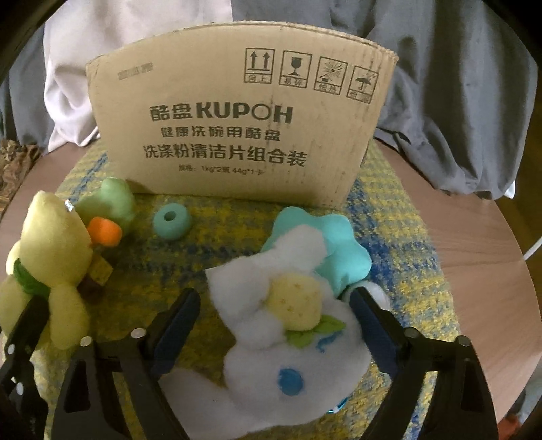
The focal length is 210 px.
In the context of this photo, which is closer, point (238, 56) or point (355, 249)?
point (238, 56)

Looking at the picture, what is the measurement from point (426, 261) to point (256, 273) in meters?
0.181

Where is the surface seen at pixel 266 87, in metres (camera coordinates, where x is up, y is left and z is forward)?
(0.089, 0.005, 0.106)

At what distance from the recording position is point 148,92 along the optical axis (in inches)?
4.03

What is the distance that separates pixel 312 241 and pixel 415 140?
0.352m

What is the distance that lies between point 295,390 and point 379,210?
19.5cm

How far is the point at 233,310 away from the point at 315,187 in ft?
0.413

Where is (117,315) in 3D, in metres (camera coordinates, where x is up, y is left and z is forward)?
(-0.062, 0.119, 0.115)

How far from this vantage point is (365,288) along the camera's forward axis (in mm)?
101

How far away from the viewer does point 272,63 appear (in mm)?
92

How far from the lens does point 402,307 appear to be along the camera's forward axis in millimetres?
140

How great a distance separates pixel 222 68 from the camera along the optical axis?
95 mm

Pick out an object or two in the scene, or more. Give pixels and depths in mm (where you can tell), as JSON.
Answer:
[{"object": "teal star plush", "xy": [335, 244], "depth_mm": 145}, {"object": "teal ring", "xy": [171, 219]}, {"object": "white plush toy", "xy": [288, 345], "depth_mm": 79}, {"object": "cardboard box", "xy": [244, 112], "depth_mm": 121}, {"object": "light green plush", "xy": [113, 202], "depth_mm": 127}]

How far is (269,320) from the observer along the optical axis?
0.081 meters

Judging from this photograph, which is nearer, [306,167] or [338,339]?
[338,339]

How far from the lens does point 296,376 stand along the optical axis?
0.233 feet

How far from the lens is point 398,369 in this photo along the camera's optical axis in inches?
2.10

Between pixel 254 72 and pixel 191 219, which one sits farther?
pixel 191 219
